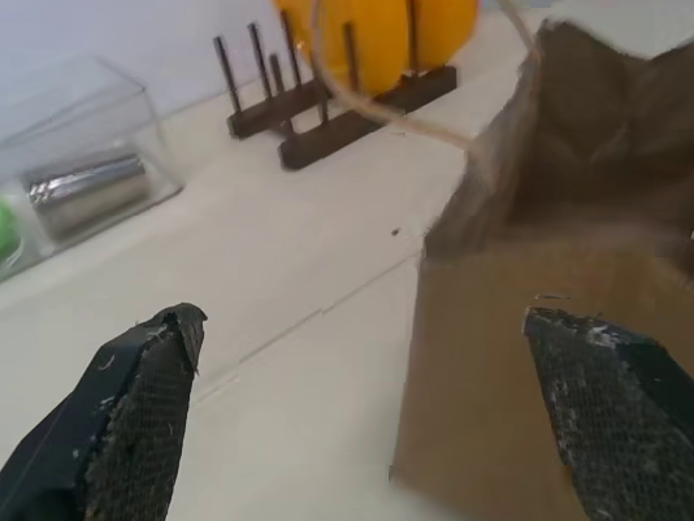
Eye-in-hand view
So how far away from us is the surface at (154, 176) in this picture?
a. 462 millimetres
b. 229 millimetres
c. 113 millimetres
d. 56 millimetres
a.
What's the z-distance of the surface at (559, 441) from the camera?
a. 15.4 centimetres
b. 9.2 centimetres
b.
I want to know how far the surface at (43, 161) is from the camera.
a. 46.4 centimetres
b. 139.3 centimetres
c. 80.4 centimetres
a.
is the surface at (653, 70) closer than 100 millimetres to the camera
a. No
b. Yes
a.
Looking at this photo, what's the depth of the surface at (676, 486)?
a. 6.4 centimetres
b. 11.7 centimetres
a.
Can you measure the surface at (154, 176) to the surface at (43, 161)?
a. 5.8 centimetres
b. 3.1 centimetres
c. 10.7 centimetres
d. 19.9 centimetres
c.
